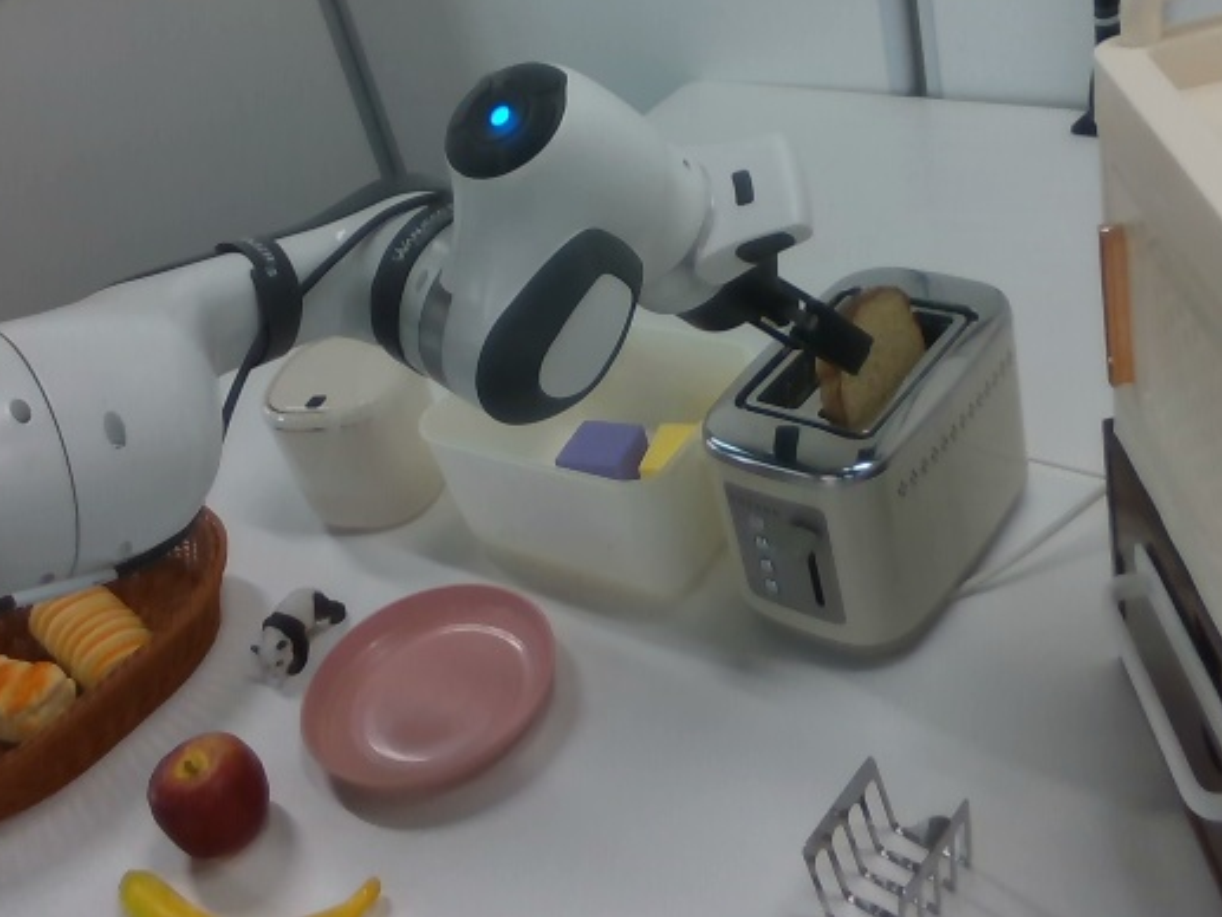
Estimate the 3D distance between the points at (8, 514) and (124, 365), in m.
0.073
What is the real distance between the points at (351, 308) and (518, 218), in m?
0.131
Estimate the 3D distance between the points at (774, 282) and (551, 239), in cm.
19.8
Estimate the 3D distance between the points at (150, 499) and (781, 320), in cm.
42.2
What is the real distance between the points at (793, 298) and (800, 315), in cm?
1.5
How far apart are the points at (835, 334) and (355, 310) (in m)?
0.291
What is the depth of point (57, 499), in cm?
55.2
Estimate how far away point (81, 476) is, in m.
0.558
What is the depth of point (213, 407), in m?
0.606
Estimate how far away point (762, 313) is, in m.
0.872
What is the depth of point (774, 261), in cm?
86.8
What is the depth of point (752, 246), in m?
0.795
